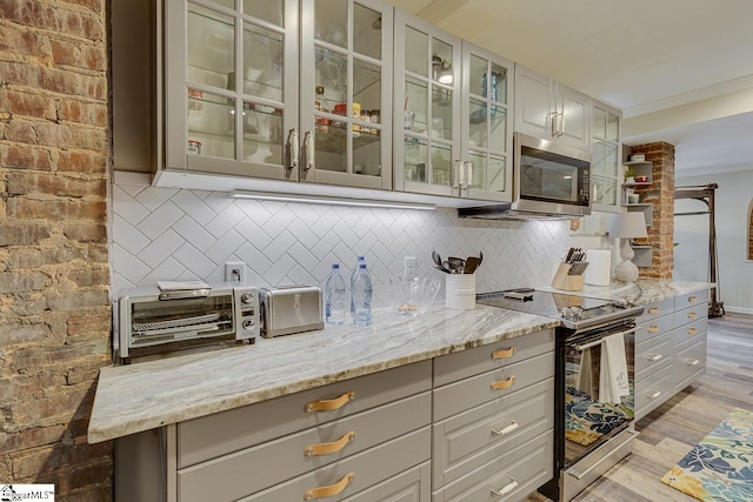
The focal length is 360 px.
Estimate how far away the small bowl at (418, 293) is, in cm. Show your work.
Edges: (389, 291), (439, 291)
Real size: about 28.7 cm
Apparent size = 439 - 389 = 50 px
Distance = focal length * real size / apparent size = 360 * 28.7 / 50 = 206.6 cm
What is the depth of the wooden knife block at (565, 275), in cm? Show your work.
Edges: (551, 281), (583, 281)
Real size: about 25.0 cm
Apparent size = 583 - 551 = 32 px
Distance = focal length * real size / apparent size = 360 * 25.0 / 32 = 281.2 cm
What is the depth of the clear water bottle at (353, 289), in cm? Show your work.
Edges: (364, 256), (351, 316)
Real size: about 31.5 cm
Apparent size = sqrt((364 - 351)^2 + (316 - 256)^2) = 61 px
Distance = focal length * real size / apparent size = 360 * 31.5 / 61 = 185.9 cm
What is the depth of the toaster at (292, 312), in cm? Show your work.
Edges: (260, 311), (323, 311)
Real size: about 25.7 cm
Apparent size = 323 - 260 = 63 px
Distance = focal length * real size / apparent size = 360 * 25.7 / 63 = 146.9 cm
